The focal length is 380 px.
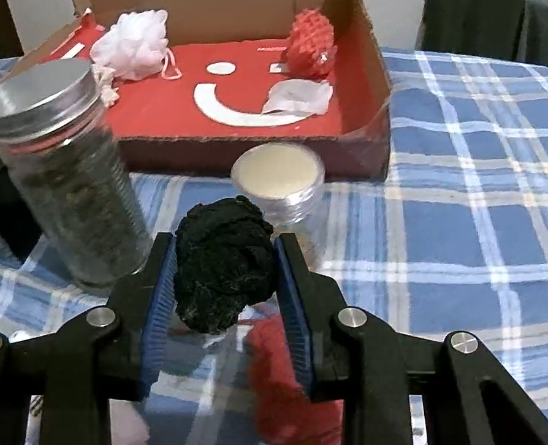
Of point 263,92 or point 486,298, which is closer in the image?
point 486,298

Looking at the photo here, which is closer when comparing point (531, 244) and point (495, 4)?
point (531, 244)

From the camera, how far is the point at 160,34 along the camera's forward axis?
367 mm

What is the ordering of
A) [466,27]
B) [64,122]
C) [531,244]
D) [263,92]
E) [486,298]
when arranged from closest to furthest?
1. [64,122]
2. [486,298]
3. [531,244]
4. [263,92]
5. [466,27]

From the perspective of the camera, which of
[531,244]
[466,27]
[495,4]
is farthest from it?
[466,27]

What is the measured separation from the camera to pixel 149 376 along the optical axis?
0.07 m

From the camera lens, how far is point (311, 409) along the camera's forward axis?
141 millimetres

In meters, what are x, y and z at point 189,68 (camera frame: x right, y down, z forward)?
(-0.095, -0.173, 0.395)

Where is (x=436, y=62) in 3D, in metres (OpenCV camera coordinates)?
(0.200, -0.179, 0.393)

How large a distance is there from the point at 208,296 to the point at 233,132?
22.0cm

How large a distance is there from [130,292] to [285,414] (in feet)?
0.30

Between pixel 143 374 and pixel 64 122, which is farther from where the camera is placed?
pixel 64 122

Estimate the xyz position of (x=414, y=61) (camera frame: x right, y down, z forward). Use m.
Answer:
(0.171, -0.180, 0.397)

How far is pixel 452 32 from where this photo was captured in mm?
944

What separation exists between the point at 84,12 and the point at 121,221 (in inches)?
15.27

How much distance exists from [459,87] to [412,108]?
82 millimetres

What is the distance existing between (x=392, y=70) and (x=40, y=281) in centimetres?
39.0

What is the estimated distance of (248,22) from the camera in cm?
42.4

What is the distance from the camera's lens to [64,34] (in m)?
0.37

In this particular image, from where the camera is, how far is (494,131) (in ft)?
0.96

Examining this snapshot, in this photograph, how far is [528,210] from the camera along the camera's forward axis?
9.14 inches

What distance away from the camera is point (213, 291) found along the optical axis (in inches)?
4.41

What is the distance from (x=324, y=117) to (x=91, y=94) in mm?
220
